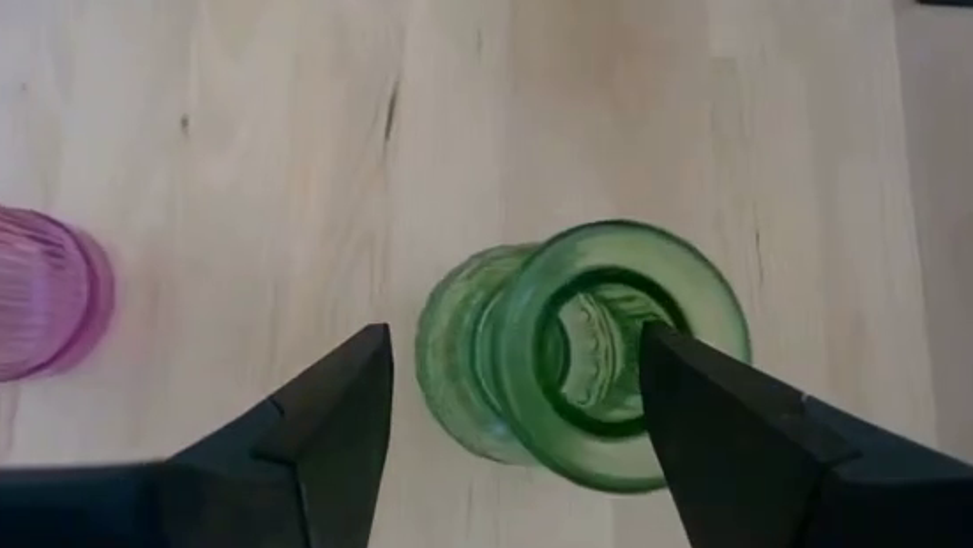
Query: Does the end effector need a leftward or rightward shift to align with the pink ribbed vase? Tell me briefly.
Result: Left, judging by the image.
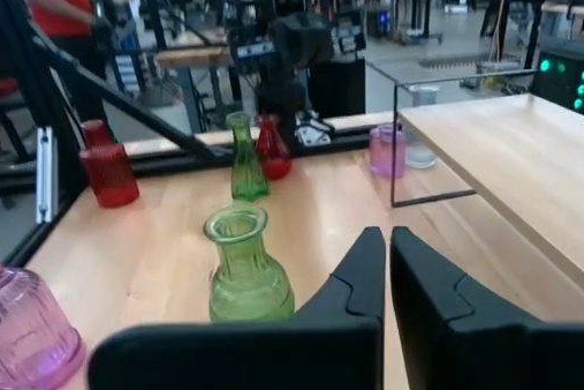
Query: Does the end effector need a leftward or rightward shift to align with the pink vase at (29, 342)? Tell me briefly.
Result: Left, judging by the image.
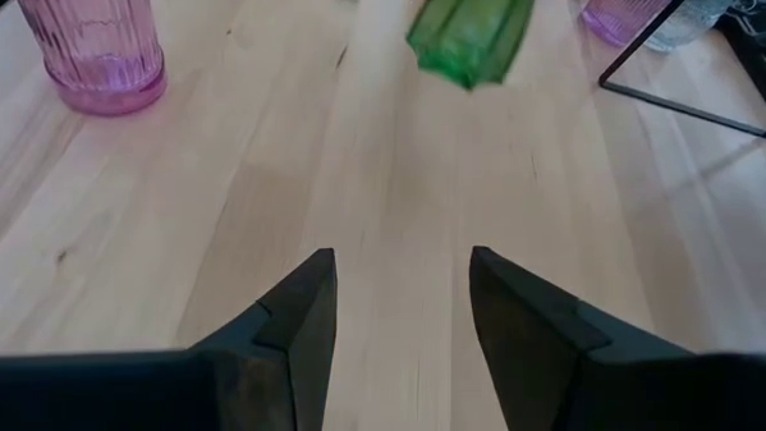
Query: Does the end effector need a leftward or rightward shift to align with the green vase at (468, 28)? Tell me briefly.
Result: Right, judging by the image.
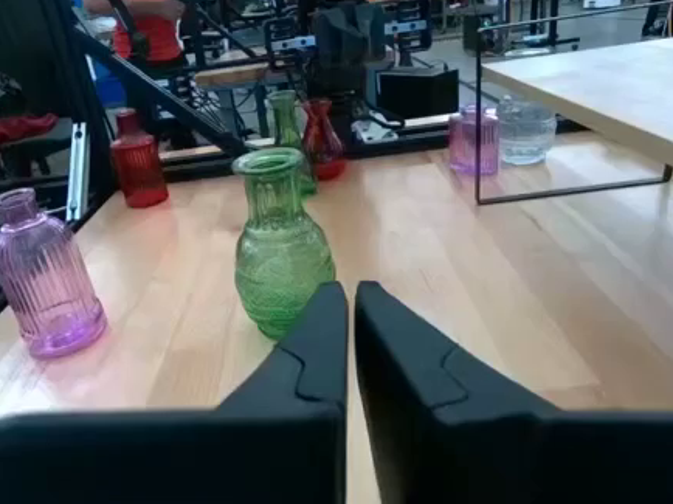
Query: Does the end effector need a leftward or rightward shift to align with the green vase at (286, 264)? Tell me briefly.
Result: Left, judging by the image.
